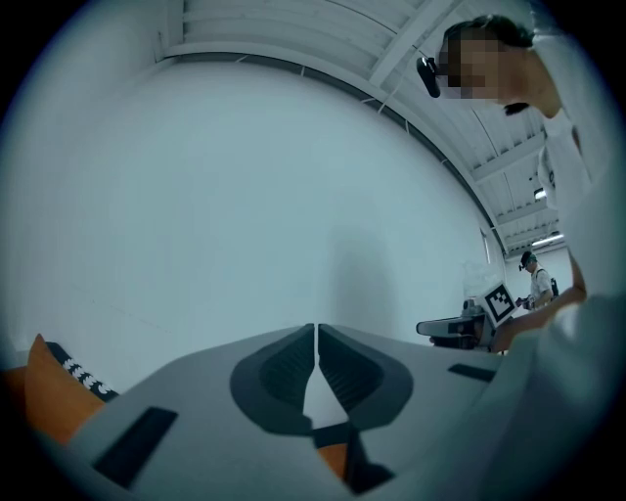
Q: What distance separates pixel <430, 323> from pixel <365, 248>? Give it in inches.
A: 12.5 inches
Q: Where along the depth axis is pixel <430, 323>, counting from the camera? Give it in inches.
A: 8.6 inches
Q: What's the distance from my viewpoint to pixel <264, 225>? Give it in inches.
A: 15.8 inches
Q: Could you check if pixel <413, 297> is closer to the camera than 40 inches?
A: yes
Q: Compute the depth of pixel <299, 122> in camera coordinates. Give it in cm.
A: 56.4 centimetres
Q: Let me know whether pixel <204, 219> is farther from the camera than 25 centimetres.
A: yes
